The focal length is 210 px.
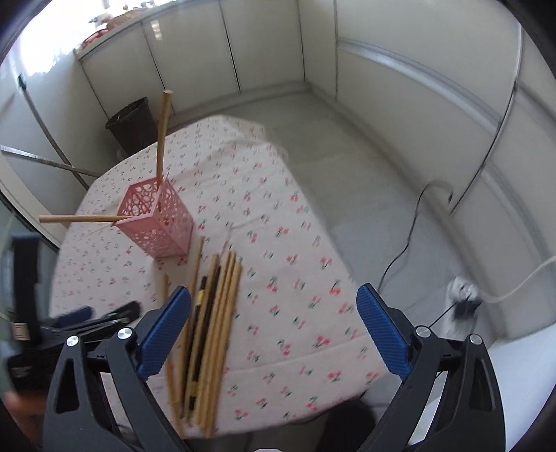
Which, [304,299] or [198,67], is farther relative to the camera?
[198,67]

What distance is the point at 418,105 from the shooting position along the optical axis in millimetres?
428

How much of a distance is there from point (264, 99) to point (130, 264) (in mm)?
1225

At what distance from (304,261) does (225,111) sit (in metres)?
1.176

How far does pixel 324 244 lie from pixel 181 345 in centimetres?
22.9

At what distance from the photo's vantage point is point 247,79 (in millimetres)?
1001

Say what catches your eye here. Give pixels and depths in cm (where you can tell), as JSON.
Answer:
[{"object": "pink lattice holder", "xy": [156, 219], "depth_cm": 22.4}, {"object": "dark waste bin", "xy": [132, 125], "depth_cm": 75.2}, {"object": "cherry-print tablecloth", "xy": [295, 278], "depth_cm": 25.9}, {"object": "power strip", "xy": [464, 299]}]

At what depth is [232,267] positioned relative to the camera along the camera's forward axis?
0.908 ft

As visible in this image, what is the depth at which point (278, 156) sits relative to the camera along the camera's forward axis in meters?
0.402

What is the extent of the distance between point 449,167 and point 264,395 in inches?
25.04

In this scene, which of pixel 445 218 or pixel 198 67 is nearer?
pixel 445 218

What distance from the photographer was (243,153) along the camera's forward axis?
41.4cm

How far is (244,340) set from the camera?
224 millimetres

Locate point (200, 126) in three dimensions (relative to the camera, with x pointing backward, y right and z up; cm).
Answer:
(-50.3, -19.7, 27.7)

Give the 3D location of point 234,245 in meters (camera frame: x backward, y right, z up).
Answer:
(-0.297, -0.056, -0.022)

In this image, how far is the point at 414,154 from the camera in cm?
54.3

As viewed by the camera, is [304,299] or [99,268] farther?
[99,268]

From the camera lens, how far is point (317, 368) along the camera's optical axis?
0.196 meters
